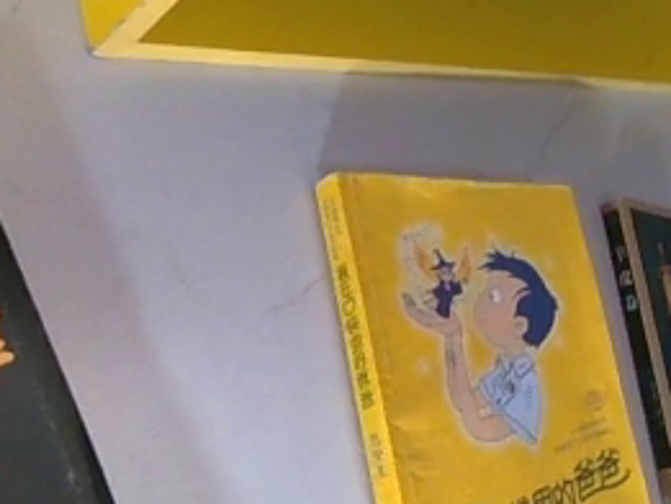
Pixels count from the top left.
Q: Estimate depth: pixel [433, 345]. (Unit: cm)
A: 42.0cm
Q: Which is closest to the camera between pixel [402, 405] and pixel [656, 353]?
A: Pixel [402, 405]
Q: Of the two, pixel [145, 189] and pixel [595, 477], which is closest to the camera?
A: Pixel [145, 189]
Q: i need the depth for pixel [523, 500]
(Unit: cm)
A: 42.1cm
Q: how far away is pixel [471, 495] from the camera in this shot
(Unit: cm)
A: 40.5cm
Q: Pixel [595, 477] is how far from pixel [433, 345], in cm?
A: 10.1cm
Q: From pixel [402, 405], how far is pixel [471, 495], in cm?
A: 4.7cm
